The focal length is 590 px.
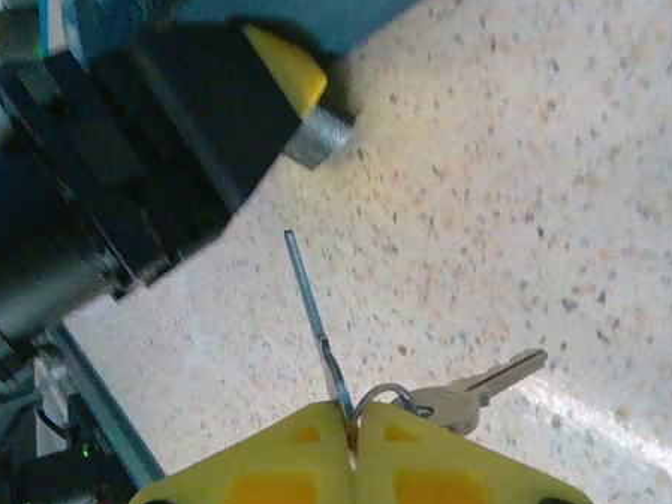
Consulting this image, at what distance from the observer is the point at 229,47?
0.570 ft

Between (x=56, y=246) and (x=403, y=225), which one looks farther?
(x=403, y=225)

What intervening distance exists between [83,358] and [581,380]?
57.9 centimetres

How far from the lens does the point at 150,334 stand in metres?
0.427

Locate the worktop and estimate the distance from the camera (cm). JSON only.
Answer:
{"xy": [644, 123], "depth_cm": 13.7}

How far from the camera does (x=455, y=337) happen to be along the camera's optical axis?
0.194m

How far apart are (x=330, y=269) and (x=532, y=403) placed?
0.332 feet

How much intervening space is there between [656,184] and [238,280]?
217mm

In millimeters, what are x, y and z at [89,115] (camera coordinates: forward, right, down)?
(150, -64, -35)

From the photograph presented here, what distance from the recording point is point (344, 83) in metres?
0.225

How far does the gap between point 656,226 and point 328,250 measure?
0.133 metres

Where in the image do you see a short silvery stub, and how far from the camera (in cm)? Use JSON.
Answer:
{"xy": [322, 136], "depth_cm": 21.6}

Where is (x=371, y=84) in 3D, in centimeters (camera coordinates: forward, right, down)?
(21.3, 1.3, -6.2)

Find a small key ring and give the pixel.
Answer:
(382,394)

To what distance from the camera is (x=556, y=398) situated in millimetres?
165

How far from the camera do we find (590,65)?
5.76 inches

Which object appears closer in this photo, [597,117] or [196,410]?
[597,117]

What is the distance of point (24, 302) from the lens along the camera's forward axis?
0.159m

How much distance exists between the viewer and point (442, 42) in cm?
18.4

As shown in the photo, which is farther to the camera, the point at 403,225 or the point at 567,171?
the point at 403,225
